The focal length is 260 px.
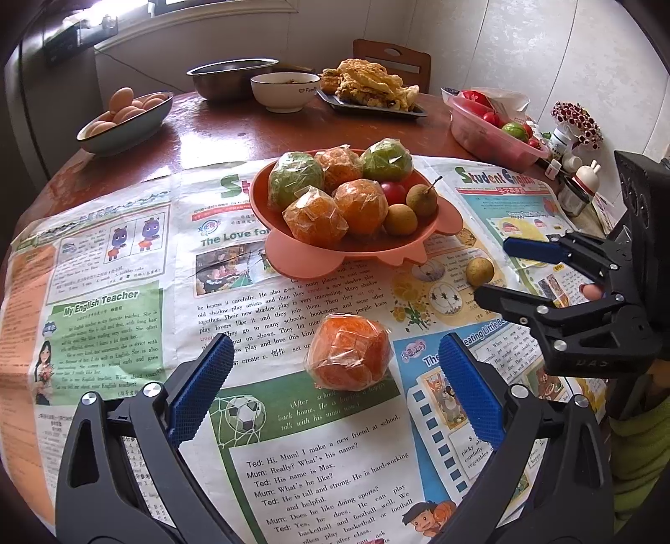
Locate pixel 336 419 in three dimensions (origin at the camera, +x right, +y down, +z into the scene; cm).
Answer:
(0.0, 7.9, 11.8)

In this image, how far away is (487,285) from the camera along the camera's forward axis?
5.61 inches

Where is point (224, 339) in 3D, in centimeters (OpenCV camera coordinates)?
(-4.8, 3.1, 10.3)

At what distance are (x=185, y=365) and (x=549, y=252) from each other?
24.6cm

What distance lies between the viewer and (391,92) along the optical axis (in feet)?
1.25

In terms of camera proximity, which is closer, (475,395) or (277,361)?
(475,395)

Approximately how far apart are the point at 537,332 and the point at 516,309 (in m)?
0.02

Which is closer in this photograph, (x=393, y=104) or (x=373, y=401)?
(x=373, y=401)

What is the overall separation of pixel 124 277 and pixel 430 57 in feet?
4.64

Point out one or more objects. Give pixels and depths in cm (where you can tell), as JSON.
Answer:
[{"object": "plastic-wrapped orange", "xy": [349, 354], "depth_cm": 10.7}, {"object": "white bowl", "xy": [284, 90], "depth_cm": 30.7}, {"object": "small brown round fruit", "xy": [480, 271], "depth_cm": 17.3}, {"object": "steel bowl", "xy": [230, 77], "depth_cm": 33.1}, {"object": "pink fruit bowl", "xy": [401, 247]}]

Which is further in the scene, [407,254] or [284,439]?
[407,254]

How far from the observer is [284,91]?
309 millimetres

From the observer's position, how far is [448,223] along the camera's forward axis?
188 mm

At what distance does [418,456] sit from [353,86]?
0.54 m

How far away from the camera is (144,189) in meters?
0.20

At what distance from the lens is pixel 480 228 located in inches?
9.12

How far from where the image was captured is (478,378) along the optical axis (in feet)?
0.25

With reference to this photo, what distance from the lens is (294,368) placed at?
13.3cm
